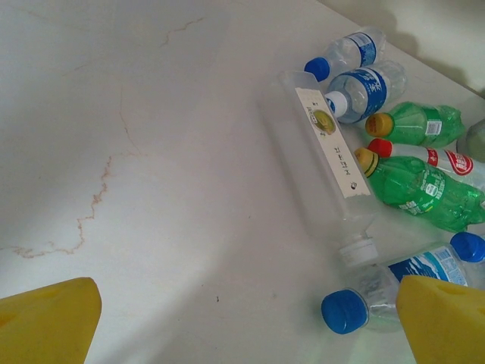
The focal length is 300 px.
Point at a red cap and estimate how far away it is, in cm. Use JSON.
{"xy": [381, 147], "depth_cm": 36.4}
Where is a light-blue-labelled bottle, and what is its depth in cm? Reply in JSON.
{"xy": [359, 91], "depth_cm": 34.9}
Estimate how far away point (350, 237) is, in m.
0.27
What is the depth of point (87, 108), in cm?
26.5
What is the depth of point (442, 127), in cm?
39.1
